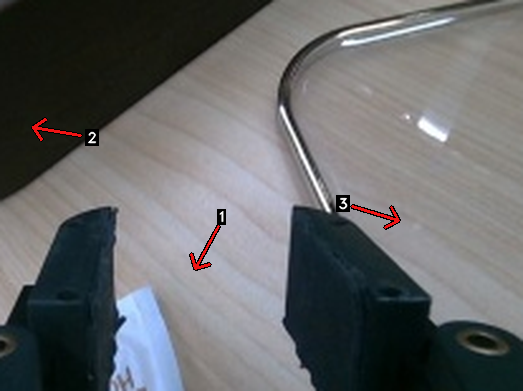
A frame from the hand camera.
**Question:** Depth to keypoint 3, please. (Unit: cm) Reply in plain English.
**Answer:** It's roughly 18 cm from the lens.

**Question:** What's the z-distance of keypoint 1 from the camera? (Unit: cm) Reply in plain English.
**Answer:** The depth is 17 cm.

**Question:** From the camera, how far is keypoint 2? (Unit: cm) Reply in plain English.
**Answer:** The camera is 17 cm from keypoint 2.

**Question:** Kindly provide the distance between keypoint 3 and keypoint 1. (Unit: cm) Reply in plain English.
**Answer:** About 6 cm apart.

